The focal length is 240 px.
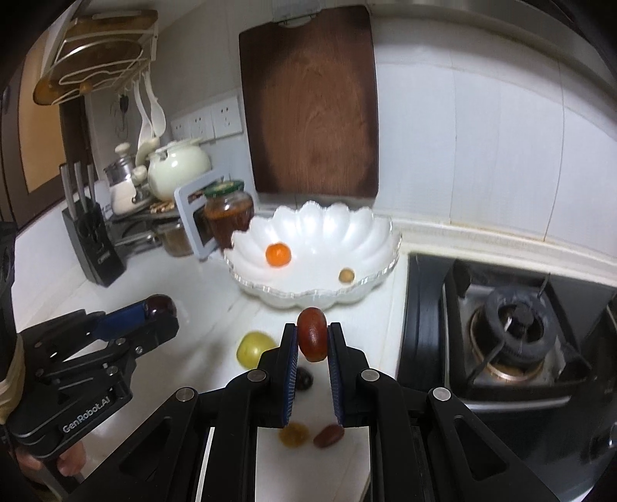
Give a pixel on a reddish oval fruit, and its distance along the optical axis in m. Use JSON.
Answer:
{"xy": [328, 435], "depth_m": 0.178}

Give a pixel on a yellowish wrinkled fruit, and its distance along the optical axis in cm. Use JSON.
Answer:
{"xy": [294, 434], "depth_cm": 17.7}

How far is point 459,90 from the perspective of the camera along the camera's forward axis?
0.270 meters

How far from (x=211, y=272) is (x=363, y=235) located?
0.308 meters

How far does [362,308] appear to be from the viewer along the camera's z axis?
0.330 m

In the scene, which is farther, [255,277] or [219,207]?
[219,207]

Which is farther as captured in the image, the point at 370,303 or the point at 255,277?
the point at 255,277

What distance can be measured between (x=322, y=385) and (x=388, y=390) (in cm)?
19.4

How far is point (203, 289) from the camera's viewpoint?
40.2 cm

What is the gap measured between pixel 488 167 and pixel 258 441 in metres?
0.546

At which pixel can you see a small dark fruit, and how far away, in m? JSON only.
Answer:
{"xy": [304, 379], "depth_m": 0.227}

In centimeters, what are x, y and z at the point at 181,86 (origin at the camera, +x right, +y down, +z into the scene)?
(-35.0, -47.5, 42.7)

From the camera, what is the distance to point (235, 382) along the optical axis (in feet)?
0.241

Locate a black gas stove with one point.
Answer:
(513, 328)

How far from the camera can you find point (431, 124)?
0.332 meters

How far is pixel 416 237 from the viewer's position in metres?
0.455

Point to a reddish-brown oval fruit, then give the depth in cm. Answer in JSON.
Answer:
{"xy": [312, 334], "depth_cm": 11.5}

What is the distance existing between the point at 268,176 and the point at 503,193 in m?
0.492

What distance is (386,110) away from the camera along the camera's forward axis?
34.9 cm

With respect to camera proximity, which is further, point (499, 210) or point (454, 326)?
point (499, 210)

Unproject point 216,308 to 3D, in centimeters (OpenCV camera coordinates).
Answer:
(-15.4, 7.0, 35.9)

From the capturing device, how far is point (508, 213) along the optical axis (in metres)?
0.354
